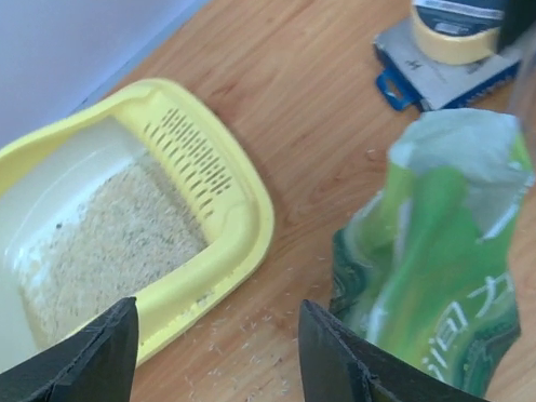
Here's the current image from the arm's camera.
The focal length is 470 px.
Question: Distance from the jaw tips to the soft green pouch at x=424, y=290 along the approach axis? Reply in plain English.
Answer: For the fingertips to be even with the soft green pouch at x=424, y=290, the arm must advance 53 mm.

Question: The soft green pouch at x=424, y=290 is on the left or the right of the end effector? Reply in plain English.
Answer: With respect to the fingers, the soft green pouch at x=424, y=290 is located on the right.

